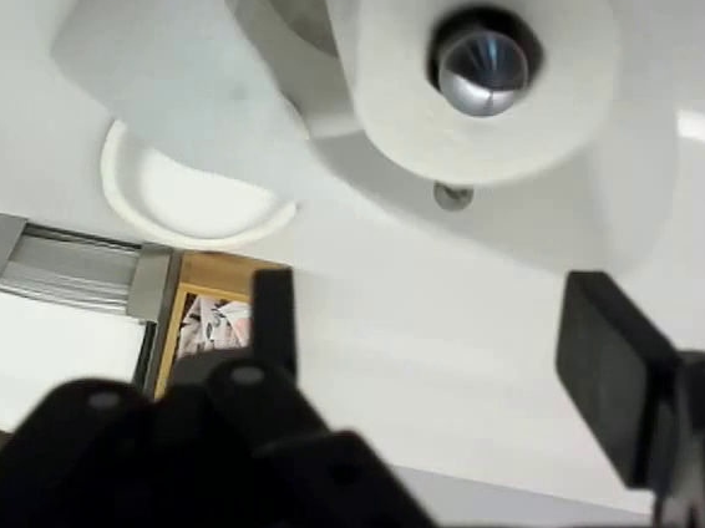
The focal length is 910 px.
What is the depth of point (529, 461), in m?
0.83
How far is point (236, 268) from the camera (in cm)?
70.5
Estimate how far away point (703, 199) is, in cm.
70.8
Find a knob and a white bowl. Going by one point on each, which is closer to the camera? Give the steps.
Knob: at (483, 75), depth ≈ 32.6 cm
White bowl: at (192, 192), depth ≈ 66.4 cm
Comparison: 32.6 < 66.4
Closer to the camera: knob
